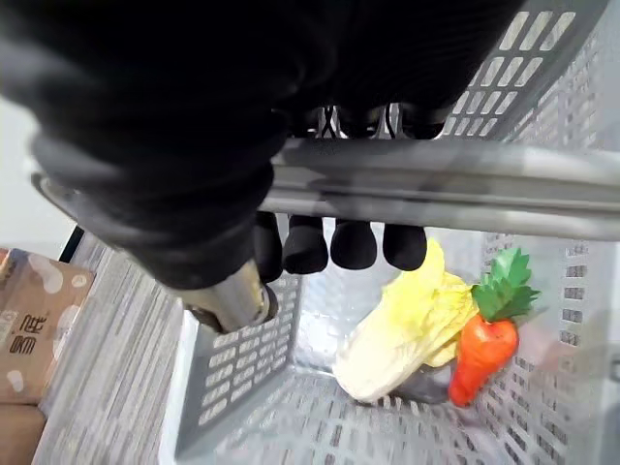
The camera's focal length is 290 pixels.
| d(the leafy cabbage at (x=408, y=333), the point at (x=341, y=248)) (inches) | 9.0 |
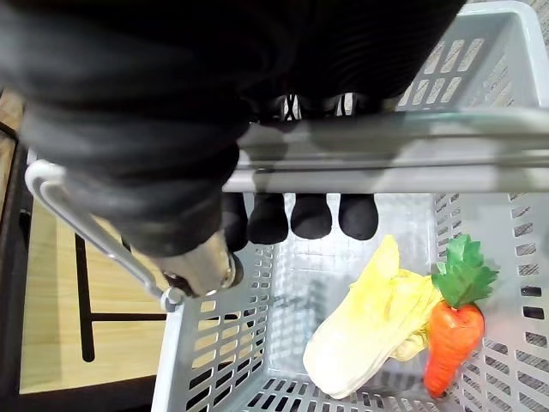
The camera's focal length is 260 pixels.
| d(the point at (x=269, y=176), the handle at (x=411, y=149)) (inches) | 1.8 |
